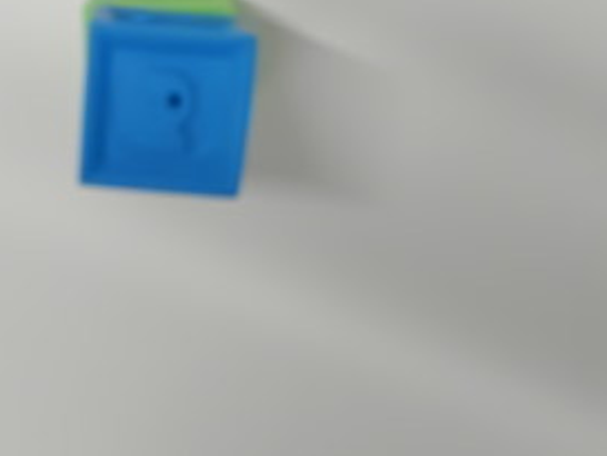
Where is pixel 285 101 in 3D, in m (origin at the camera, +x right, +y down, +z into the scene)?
(-0.007, -0.052, 0.466)

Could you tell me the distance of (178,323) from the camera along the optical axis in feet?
1.60

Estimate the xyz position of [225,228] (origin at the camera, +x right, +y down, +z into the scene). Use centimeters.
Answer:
(-3.3, 0.0, 47.8)

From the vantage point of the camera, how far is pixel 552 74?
0.48 meters

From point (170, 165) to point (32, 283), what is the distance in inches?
5.51

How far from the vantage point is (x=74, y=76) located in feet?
1.49

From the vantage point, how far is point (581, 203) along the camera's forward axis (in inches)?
19.39

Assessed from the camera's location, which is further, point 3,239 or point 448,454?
point 448,454

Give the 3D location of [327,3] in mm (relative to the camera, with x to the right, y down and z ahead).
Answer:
(9, -90, 457)

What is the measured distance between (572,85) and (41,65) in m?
0.22

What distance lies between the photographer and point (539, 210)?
49.1 centimetres

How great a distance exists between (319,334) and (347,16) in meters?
0.14

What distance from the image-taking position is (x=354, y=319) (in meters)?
0.49

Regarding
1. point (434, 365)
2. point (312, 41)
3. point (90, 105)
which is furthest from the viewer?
point (434, 365)

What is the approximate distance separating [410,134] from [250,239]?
0.08 meters

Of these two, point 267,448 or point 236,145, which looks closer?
point 236,145

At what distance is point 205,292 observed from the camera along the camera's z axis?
48.5 centimetres

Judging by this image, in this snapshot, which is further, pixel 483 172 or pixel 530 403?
pixel 530 403

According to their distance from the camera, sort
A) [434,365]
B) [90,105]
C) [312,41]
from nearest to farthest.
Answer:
[90,105], [312,41], [434,365]

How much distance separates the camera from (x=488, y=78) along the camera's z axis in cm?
47.3

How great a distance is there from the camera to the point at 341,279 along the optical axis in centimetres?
49.0

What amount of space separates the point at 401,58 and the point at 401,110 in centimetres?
2.1

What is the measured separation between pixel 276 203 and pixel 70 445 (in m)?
0.14
